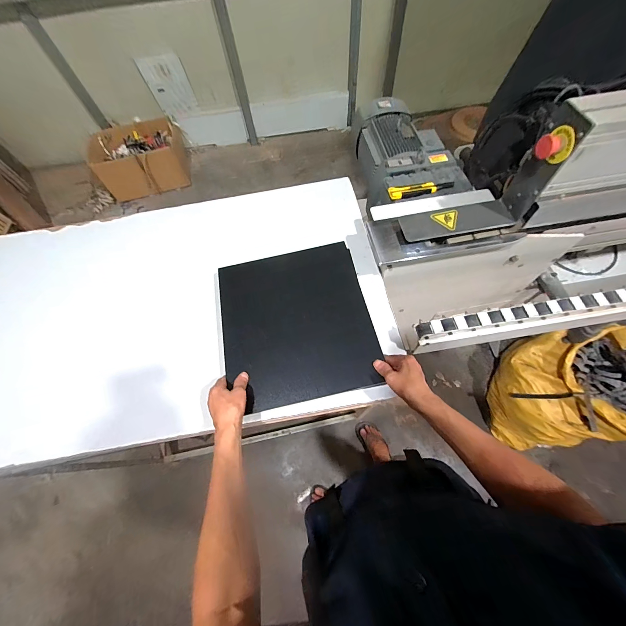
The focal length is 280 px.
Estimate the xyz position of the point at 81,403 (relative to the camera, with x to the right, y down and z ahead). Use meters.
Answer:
(-0.705, 0.277, 0.851)

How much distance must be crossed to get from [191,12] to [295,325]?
2556 mm

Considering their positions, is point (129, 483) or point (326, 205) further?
point (129, 483)

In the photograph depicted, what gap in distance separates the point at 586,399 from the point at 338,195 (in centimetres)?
124.1

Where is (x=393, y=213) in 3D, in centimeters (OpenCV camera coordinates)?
(21.0, -26.2, 73.1)

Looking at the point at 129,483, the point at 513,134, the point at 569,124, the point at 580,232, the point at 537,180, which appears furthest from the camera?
the point at 129,483

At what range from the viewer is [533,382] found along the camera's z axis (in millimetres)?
1209

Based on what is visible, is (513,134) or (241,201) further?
(241,201)

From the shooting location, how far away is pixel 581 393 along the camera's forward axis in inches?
43.48

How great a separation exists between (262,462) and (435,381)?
3.276ft

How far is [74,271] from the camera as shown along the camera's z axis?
0.935m

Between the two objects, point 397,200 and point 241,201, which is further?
point 241,201

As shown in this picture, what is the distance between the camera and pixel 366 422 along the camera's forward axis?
145.1cm

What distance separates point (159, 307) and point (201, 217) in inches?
14.58

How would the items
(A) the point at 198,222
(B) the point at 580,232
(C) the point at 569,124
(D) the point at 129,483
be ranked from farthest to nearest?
1. (D) the point at 129,483
2. (A) the point at 198,222
3. (B) the point at 580,232
4. (C) the point at 569,124

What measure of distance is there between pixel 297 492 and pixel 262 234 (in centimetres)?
122.7

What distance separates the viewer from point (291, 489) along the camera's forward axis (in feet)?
4.500

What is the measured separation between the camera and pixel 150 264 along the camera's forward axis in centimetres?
103.6

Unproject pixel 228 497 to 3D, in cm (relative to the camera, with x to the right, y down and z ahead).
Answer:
(-13.3, 28.9, 43.6)

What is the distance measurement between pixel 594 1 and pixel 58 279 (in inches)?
73.07

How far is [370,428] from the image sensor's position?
1428 mm

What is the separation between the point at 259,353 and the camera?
79.9 cm

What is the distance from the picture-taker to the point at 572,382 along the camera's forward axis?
1.130m
